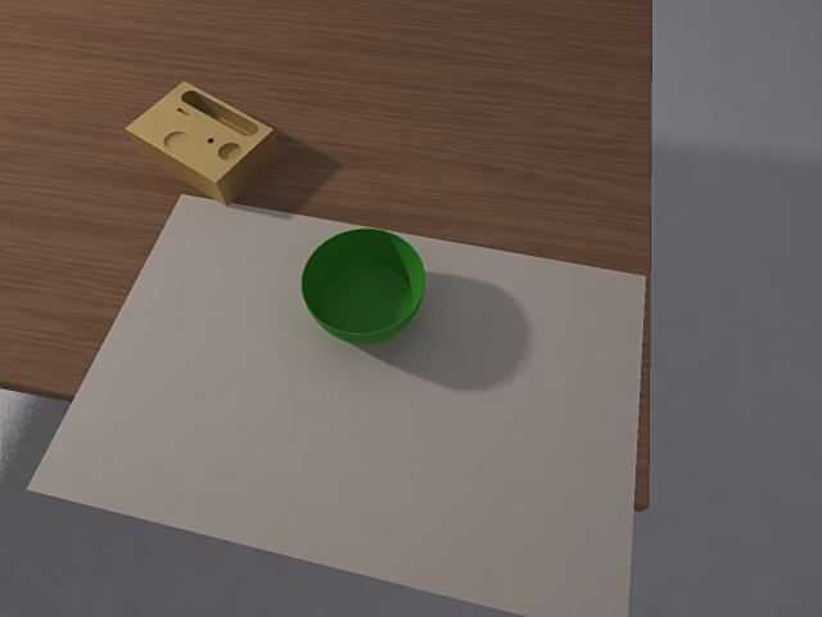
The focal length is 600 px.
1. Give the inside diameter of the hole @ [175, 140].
3.1 cm.
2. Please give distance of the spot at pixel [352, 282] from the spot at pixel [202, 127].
30.2 cm.
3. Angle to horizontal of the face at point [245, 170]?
90°.
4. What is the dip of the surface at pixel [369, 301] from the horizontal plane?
0°.
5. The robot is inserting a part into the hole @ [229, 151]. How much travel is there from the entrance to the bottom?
0.7 cm.
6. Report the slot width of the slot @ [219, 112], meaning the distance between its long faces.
2.5 cm.
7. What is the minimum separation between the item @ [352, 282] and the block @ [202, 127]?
17.6 cm.
